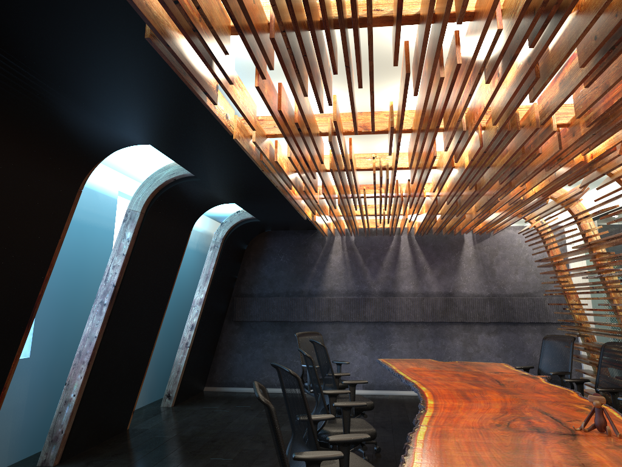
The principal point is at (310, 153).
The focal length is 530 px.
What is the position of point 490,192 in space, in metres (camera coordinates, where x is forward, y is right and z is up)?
(6.71, 2.26, -0.49)

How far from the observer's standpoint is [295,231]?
35.7 ft

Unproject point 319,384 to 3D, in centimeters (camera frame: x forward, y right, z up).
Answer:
(465, 7, -201)

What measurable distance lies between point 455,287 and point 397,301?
115 centimetres

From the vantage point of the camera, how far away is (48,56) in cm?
316

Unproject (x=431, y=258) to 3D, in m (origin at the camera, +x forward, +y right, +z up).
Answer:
(10.41, 2.36, -2.05)

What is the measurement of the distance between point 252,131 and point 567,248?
25.8ft

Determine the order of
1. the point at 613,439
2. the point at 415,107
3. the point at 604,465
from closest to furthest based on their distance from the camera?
the point at 604,465
the point at 613,439
the point at 415,107

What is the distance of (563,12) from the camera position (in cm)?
244

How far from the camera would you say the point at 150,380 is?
29.7 ft

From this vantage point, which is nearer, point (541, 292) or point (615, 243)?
point (615, 243)

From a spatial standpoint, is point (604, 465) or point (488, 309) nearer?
point (604, 465)

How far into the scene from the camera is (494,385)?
18.1 feet

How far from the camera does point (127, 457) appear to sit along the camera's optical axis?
584cm

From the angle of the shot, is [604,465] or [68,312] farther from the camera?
[68,312]

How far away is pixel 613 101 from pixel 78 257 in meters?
6.34

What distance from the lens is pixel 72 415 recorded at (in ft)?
18.6

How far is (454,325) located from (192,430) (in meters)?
5.21

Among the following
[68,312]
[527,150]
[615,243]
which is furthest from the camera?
[68,312]

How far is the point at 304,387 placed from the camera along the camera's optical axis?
744 cm

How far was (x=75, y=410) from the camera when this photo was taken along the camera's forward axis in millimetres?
5709

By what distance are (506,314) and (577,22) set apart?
27.8 feet

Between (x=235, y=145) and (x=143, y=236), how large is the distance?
85.7 inches
